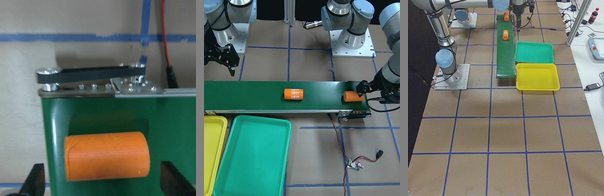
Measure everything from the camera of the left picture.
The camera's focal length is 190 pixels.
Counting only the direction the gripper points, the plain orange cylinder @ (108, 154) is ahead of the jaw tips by 0.026 metres.
